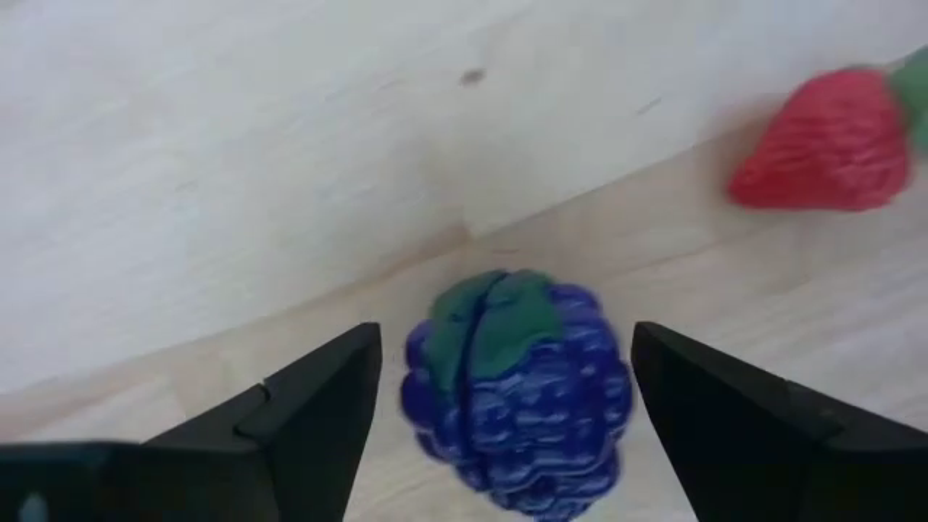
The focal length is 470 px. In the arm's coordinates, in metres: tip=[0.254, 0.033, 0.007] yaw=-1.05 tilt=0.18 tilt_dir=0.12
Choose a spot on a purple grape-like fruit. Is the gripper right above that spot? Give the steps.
Purple grape-like fruit: pixel (522, 399)
Spot straight below the gripper: (511, 348)
Gap right in the picture ≈ -0.001 m
Gap up in the picture ≈ -0.002 m
Picture right, in the arm's axes = (cos(yaw), sin(yaw)) = (cos(-1.05), sin(-1.05)) = (0.498, -0.867)
Picture up, in the arm's axes = (-sin(yaw), cos(yaw)) = (0.867, 0.498)
Move = gap right × picture right + gap up × picture up = -0.001 × (0.498, -0.867) + (-0.002) × (0.867, 0.498) = (-0.002, 0.000) m
Goal = tip + move = (0.254, 0.033) + (-0.002, 0.000) = (0.252, 0.033) m
Distance to move = √((-0.002)² + 0.000²) = 0.002 m
Lined up (within 0.02 m)? 0.002 < 0.02, so yes
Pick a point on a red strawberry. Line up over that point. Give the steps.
Red strawberry: pixel (827, 142)
Spot straight below the gripper: (511, 348)
Gap right in the picture ≈ 0.064 m
Gap up in the picture ≈ 0.047 m
Picture right, in the arm's axes = (cos(yaw), sin(yaw)) = (cos(-1.05), sin(-1.05)) = (0.498, -0.867)
Picture up, in the arm's axes = (-sin(yaw), cos(yaw)) = (0.867, 0.498)
Move = gap right × picture right + gap up × picture up = 0.064 × (0.498, -0.867) + 0.047 × (0.867, 0.498) = (0.073, -0.032) m
Goal = tip + move = (0.254, 0.033) + (0.073, -0.032) = (0.327, 0.001) m
Distance to move = √(0.073² + (-0.032)²) = 0.080 m
Already lined up (within 0.02 m)? 0.080 ≥ 0.02, so no
